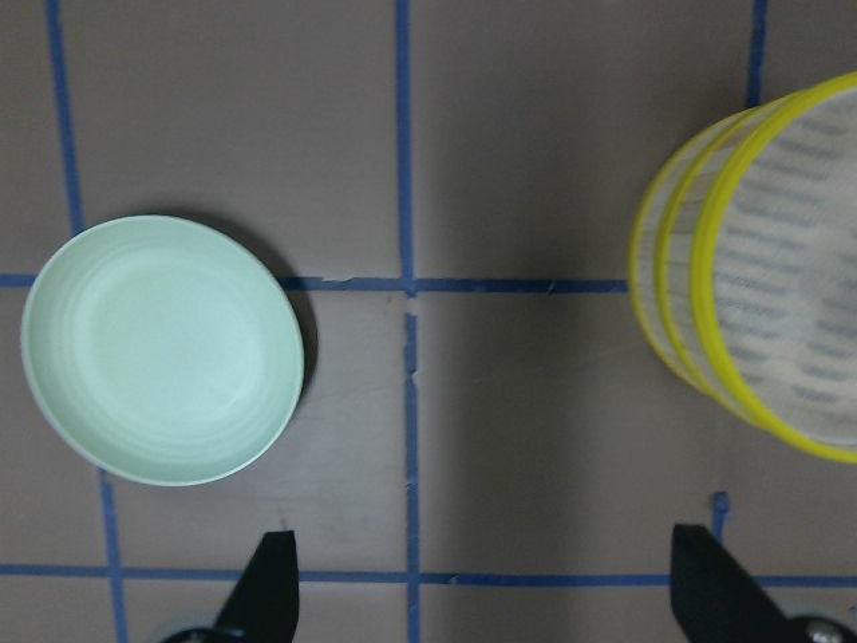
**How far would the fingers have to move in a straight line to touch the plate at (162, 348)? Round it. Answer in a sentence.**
The distance from the fingertips to the plate at (162, 348) is 0.38 meters.

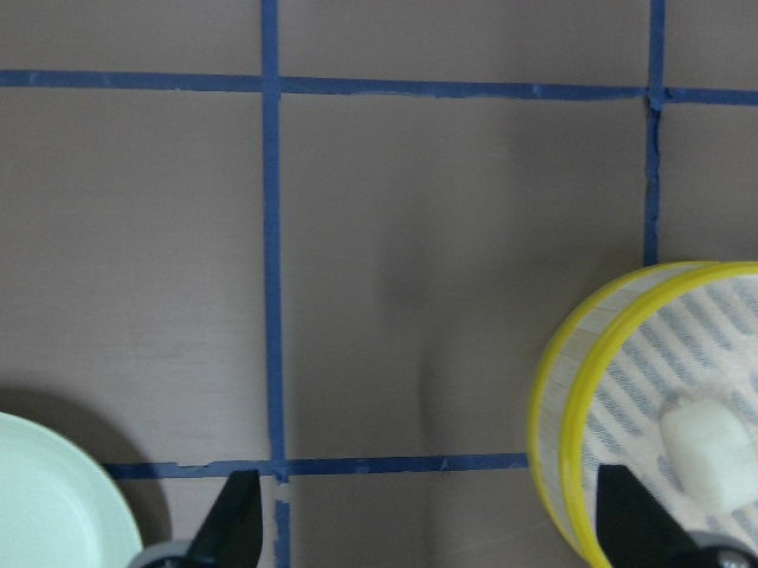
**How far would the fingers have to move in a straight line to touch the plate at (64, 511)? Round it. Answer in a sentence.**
The distance from the fingertips to the plate at (64, 511) is 0.29 meters.

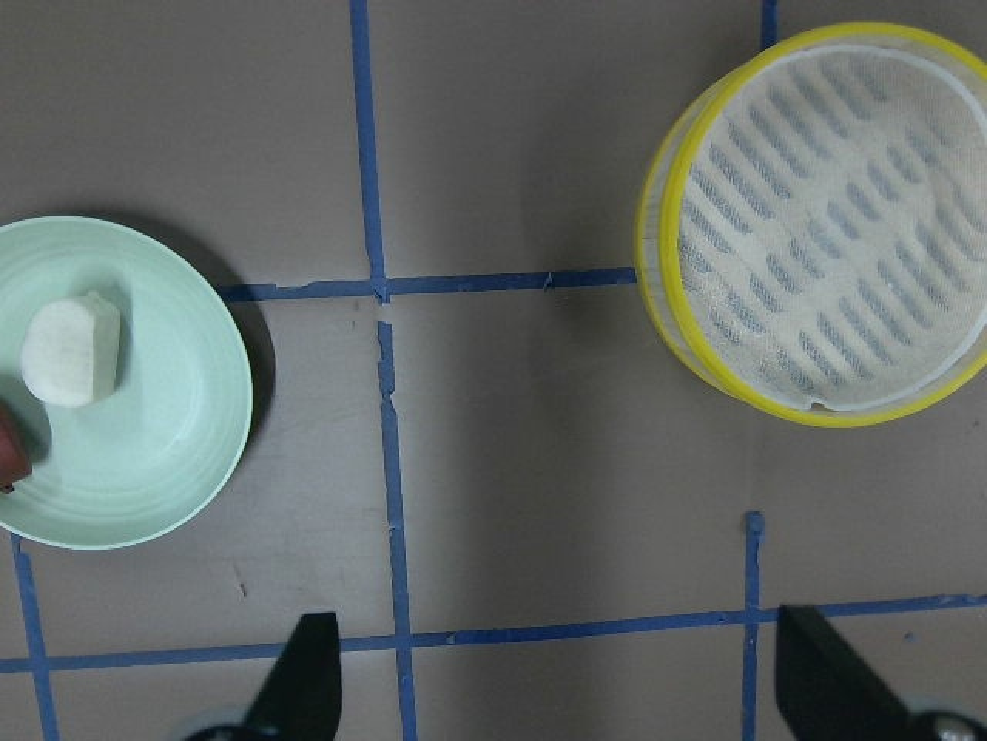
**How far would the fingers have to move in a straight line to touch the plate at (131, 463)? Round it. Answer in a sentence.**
The distance from the fingertips to the plate at (131, 463) is 0.38 meters.

